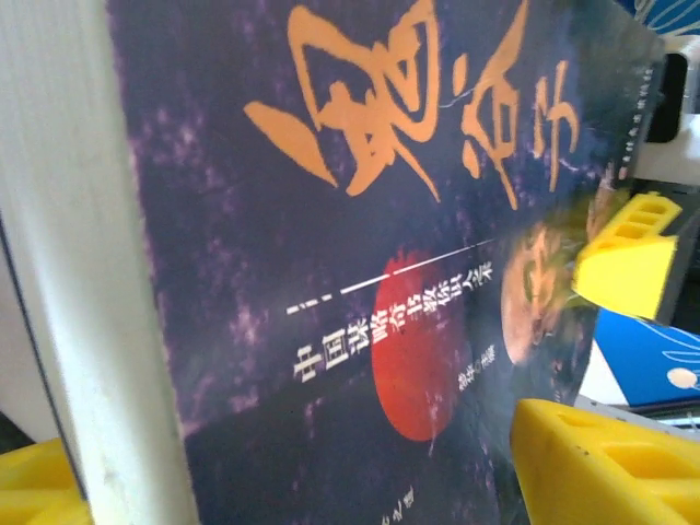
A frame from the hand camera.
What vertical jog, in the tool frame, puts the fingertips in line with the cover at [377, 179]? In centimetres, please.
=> 5.2 cm up
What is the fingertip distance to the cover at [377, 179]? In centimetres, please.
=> 5.3 cm
